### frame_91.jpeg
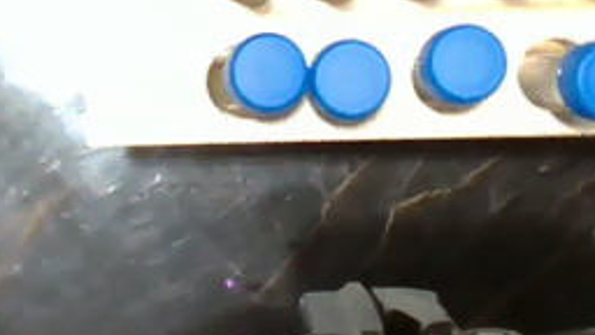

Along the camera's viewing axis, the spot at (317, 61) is 27 centimetres out.
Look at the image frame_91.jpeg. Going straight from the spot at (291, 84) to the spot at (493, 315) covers 16 centimetres.
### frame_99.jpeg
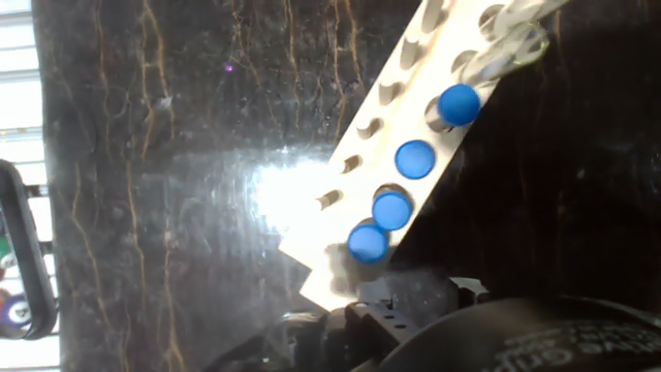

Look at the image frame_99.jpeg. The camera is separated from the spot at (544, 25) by 34 centimetres.
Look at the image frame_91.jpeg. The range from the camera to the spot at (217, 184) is 37 centimetres.
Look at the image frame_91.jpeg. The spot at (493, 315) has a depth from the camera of 39 centimetres.
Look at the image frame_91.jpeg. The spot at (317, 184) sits 38 centimetres from the camera.
